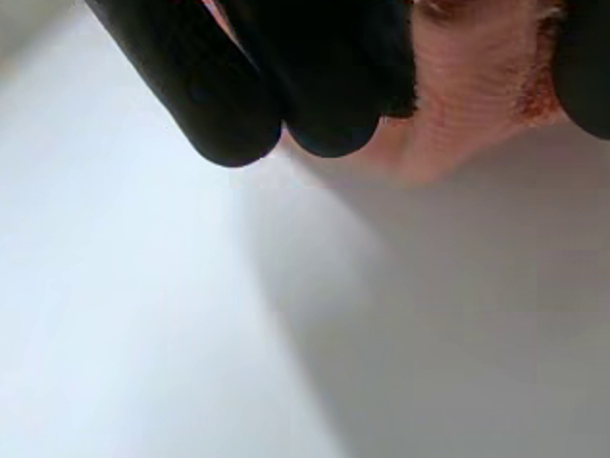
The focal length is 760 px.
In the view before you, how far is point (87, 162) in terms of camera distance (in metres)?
0.437

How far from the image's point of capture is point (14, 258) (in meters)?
0.414

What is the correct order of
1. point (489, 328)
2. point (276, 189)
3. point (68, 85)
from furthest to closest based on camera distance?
1. point (68, 85)
2. point (276, 189)
3. point (489, 328)

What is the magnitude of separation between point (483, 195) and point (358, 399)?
0.070m

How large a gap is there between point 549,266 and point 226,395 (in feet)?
0.363

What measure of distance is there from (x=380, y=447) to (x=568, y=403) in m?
0.052

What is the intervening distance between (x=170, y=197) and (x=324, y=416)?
0.166 m

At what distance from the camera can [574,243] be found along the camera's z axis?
0.197 m

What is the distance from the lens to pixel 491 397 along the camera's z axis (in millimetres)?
187

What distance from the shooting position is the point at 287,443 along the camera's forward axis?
0.220 meters

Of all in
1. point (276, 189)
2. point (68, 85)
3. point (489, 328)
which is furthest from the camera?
point (68, 85)

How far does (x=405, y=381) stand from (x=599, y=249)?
0.063 meters

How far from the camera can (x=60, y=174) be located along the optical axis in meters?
0.450

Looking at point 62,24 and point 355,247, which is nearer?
point 355,247

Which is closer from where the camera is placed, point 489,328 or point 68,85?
point 489,328

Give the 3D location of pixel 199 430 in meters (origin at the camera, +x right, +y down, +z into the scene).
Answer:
(-0.032, 0.062, 0.246)

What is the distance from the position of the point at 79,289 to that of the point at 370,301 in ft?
0.553

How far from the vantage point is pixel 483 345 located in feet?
0.645

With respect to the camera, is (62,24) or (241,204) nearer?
(241,204)

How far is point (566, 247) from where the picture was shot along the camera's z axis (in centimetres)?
19.7

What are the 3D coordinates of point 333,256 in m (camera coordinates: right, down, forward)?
(0.010, 0.009, 0.254)

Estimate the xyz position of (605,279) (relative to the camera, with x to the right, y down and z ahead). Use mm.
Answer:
(76, 13, 185)

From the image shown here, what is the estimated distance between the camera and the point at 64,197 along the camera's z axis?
428 mm
